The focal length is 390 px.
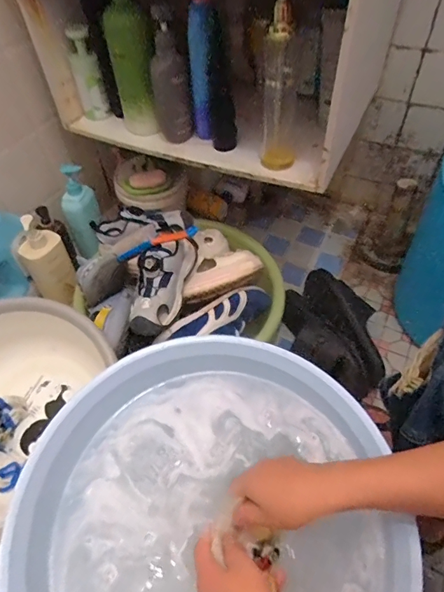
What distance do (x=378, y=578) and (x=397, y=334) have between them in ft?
1.976

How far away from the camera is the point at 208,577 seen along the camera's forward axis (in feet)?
1.186

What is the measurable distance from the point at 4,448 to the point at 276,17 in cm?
78.4

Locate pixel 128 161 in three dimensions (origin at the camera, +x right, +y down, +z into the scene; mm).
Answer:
(-229, -328, 956)

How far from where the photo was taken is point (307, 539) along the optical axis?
417mm

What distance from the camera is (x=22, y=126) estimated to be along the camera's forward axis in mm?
882

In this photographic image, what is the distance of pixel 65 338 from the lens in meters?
0.734

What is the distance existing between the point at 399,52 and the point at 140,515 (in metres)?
1.000

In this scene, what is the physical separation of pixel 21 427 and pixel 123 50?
69.2 centimetres

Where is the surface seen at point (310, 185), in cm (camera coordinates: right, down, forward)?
(15.0, -18.8, 67.0)

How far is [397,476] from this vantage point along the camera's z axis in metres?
0.328

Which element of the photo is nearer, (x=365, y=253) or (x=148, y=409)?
(x=148, y=409)

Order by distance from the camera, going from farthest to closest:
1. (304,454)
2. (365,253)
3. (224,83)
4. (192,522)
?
(365,253)
(224,83)
(304,454)
(192,522)

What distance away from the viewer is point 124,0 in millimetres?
643

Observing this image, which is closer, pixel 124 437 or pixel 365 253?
pixel 124 437

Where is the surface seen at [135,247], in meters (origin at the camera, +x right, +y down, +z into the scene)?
(-0.148, -0.082, 0.670)

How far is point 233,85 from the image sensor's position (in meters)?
0.665

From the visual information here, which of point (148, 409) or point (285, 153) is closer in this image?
point (148, 409)

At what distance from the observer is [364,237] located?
1030 millimetres

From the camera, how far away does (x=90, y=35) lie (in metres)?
0.719

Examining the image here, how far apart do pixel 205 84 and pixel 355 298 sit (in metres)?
0.512

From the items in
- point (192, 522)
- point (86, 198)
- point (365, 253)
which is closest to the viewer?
point (192, 522)

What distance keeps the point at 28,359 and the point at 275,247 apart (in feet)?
2.110
